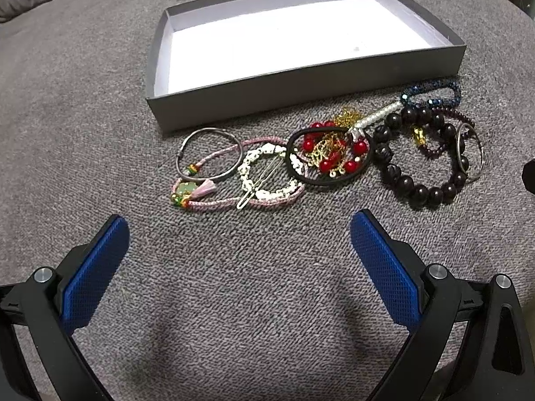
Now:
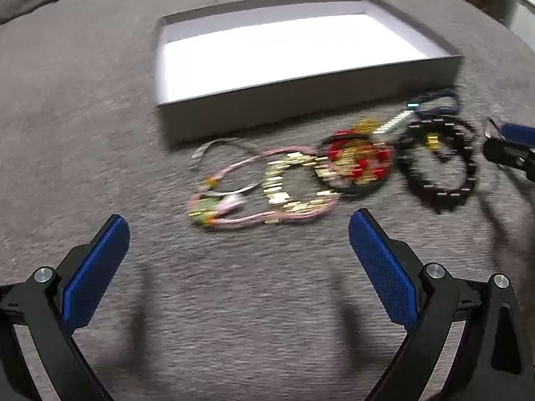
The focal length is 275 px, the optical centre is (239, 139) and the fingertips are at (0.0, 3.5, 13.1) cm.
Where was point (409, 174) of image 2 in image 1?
[386, 168]
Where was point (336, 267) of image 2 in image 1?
[298, 253]
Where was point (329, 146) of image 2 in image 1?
[302, 138]
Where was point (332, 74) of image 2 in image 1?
[321, 66]
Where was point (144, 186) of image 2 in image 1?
[137, 170]
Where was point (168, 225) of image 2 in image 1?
[151, 205]
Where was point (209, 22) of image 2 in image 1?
[215, 11]
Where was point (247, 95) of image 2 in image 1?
[234, 88]
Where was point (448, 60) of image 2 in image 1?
[449, 50]
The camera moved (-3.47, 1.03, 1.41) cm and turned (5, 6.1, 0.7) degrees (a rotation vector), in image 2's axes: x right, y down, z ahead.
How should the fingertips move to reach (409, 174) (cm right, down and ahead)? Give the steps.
Match in image 1: (386, 168)
Lens distortion: too large to triangulate
Estimated depth ≈ 16.4 cm
Right of the camera ≈ 11.8 cm
Down from the camera ≈ 2.4 cm
Offset = (right, down, depth) - fingertips = (11.8, 2.4, 16.4) - (0.0, 3.5, 13.1) = (11.8, -1.1, 3.3) cm
Would the fingertips close on that exact spot? no
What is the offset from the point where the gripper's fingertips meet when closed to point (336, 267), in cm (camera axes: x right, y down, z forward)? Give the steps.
Match in image 1: (298, 253)
Lens distortion: too large to triangulate
Estimated depth ≈ 13.8 cm
Right of the camera ≈ 5.5 cm
Down from the camera ≈ 7.4 cm
Offset = (right, down, depth) - fingertips = (5.5, 7.4, 13.8) - (0.0, 3.5, 13.1) = (5.5, 3.9, 0.7) cm
Would the fingertips close on that exact spot? no
